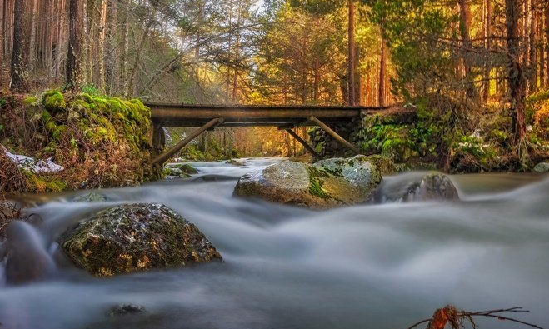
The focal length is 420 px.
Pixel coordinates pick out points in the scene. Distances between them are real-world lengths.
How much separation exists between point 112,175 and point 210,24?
1063 cm

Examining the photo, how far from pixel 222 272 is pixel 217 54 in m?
12.7

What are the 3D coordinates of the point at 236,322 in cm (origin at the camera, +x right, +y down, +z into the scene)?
(-27, 111, 302)

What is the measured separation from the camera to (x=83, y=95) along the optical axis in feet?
27.0

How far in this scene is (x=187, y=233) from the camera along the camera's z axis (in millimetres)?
4427

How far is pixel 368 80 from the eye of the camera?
31958 mm

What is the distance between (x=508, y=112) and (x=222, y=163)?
12158 millimetres

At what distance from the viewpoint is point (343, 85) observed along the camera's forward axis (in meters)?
25.6

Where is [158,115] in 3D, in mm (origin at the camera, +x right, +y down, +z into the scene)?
(-2917, -1246, 10820)

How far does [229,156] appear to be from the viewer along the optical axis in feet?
88.4

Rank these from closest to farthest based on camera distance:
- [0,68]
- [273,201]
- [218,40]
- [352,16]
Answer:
[273,201] → [0,68] → [218,40] → [352,16]

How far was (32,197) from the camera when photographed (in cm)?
595

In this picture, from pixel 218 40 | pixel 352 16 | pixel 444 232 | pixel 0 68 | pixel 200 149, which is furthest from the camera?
pixel 200 149

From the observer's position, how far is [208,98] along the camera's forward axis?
16397mm

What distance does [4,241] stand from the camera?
3989 millimetres

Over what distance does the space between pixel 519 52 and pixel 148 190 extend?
8360mm

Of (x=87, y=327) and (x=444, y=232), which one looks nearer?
(x=87, y=327)

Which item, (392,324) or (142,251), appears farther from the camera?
(142,251)

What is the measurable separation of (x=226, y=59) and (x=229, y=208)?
9.80 meters

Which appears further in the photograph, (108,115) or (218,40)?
(218,40)

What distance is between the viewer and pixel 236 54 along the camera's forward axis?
639 inches

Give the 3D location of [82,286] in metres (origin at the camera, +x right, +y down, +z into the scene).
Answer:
(-1.62, 1.03, 3.67)

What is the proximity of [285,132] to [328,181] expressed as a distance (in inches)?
1159
